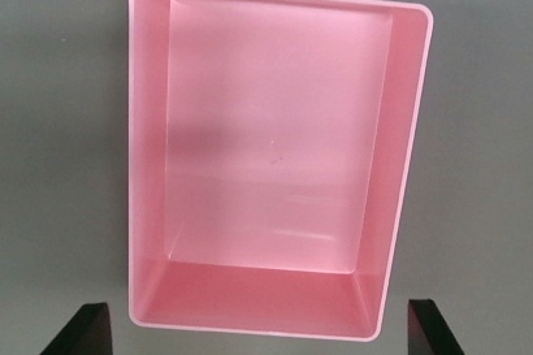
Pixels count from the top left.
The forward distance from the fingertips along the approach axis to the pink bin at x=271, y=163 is 37.4 cm.
